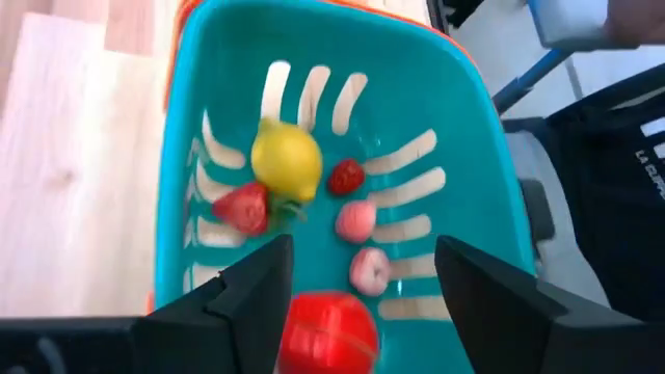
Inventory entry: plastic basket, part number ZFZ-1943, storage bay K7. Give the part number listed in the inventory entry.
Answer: ZFZ-1943
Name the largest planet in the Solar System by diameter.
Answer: Jupiter
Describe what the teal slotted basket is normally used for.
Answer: It is normally used for holding and carrying small items.
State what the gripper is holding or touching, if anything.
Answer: The gripper doesn't appear to be holding anything; its dark jaws are open on either side at the bottom of the view.
What tool-frame translation puts the tip on the red tomato at (326, 327)?
Answer: left: 0.015 meters, down: 0.068 meters, forward: 0.039 meters
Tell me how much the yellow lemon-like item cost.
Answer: I can't tell its price from the photo.
Is the robot's tool lined up with the small raspberry at (347, 177), allowing 0.03 meters of error?
Answer: yes
